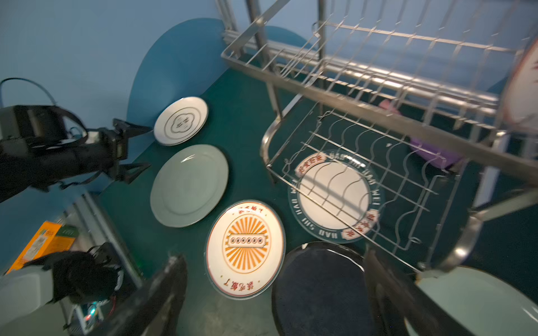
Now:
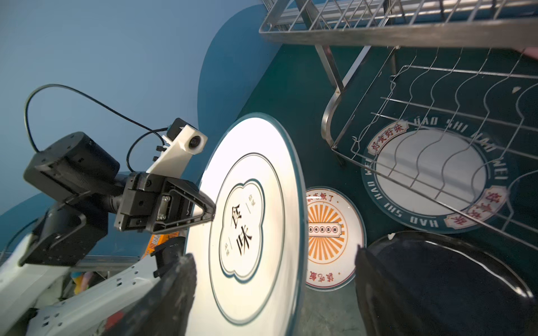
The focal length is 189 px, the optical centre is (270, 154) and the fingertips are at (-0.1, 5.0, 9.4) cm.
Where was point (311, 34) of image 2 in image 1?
[264, 74]
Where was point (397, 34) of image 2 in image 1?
[320, 94]
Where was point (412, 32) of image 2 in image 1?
[328, 97]
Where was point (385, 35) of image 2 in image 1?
[313, 93]
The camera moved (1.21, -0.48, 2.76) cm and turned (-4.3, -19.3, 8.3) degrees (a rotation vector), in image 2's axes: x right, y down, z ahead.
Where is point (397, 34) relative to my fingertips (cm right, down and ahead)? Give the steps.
In image 1: (320, 94)
Lens distortion: small, but non-square pixels can throw off triangulation
Depth ≈ 10.1 cm
Right of the camera ≈ 6.8 cm
Down from the camera ≈ -6.0 cm
Offset = (right, down, depth) − fingertips = (6.8, -6.0, 10.1) − (-0.1, 5.0, 9.4) = (6.9, -11.0, 0.7) cm
Would closing now pinch that exact spot? no
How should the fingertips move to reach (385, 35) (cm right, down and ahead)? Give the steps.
In image 1: (313, 93)
Lens distortion: small, but non-square pixels can throw off triangulation
Depth ≈ 10.6 cm
Right of the camera ≈ 6.4 cm
Down from the camera ≈ -6.2 cm
Offset = (right, down, depth) − fingertips = (6.4, -6.2, 10.6) − (-0.1, 5.0, 9.4) = (6.5, -11.2, 1.2) cm
Would closing now pinch that exact spot? no
